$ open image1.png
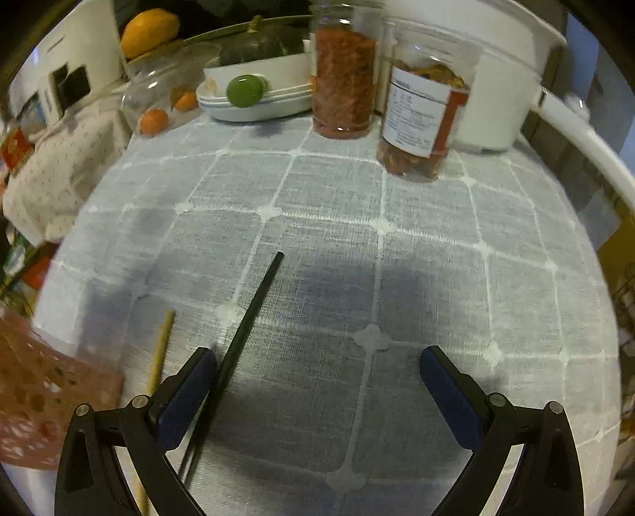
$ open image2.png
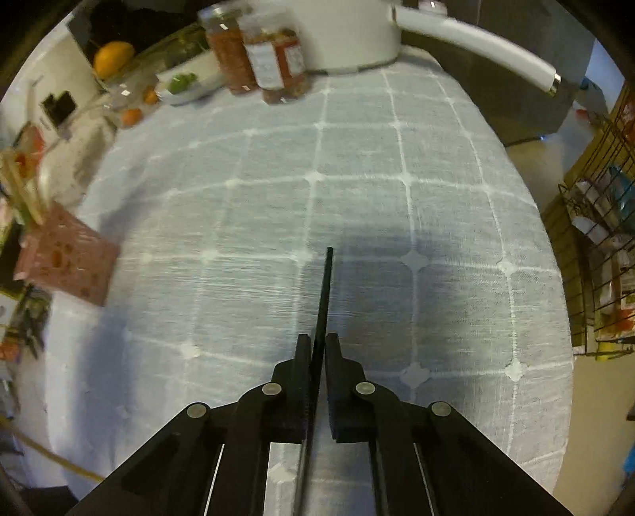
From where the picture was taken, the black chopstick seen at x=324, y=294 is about 145 millimetres away.
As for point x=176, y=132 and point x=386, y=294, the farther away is point x=176, y=132.
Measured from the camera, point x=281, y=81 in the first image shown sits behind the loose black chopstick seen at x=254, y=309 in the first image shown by 45 millimetres.
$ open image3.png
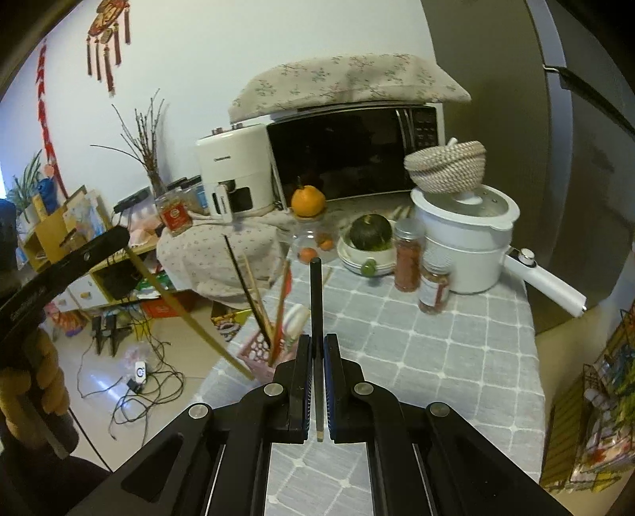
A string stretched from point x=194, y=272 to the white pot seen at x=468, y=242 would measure 797 millimetres.
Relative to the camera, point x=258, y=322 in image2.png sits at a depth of 148 millimetres.
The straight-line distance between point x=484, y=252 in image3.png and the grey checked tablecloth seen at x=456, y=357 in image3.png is 195 millimetres.
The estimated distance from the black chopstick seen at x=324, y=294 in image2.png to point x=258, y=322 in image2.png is 45 millimetres.
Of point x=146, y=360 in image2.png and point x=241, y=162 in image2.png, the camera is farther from point x=241, y=162 in image2.png.
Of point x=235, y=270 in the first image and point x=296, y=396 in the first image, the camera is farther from point x=235, y=270 in the first image.
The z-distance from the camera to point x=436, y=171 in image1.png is 162 millimetres.
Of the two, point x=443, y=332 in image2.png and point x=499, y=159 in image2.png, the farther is point x=499, y=159 in image2.png.
